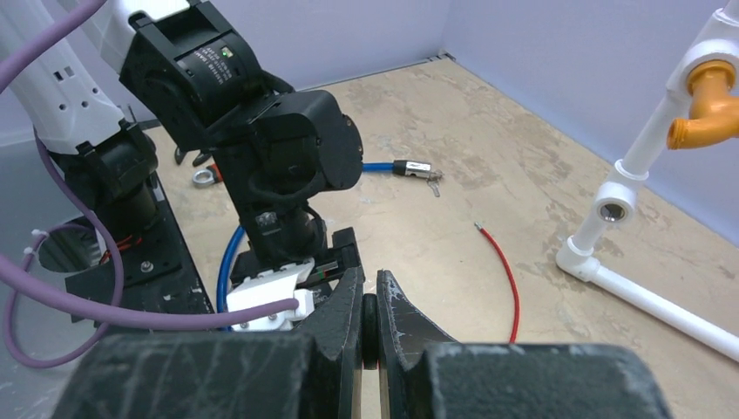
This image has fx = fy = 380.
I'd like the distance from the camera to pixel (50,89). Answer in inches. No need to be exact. 13in
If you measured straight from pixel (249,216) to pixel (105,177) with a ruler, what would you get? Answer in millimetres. 200mm
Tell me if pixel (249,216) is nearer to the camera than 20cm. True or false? false
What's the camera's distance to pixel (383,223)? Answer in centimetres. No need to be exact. 54cm
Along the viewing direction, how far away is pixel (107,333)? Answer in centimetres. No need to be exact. 40cm
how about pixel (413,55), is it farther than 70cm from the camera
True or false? true
